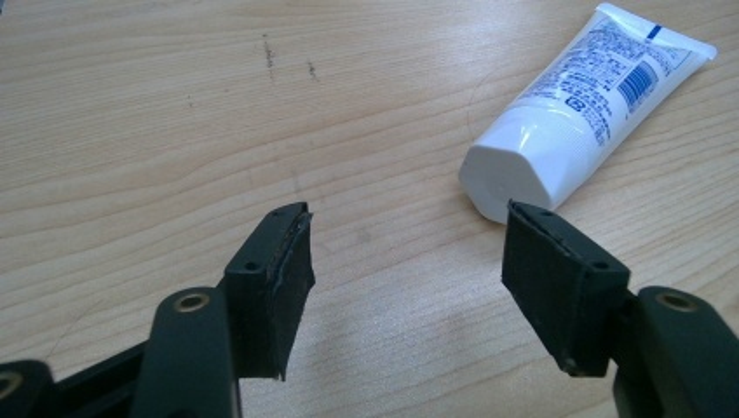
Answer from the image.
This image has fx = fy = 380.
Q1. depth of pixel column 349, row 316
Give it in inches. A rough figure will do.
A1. Maybe 5 inches.

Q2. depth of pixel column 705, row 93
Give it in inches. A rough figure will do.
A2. Maybe 7 inches.

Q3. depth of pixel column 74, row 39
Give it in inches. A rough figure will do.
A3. Maybe 9 inches.

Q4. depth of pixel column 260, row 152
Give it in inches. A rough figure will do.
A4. Maybe 7 inches.

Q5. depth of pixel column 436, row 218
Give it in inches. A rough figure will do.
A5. Maybe 6 inches.

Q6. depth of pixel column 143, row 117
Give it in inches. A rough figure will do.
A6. Maybe 7 inches.

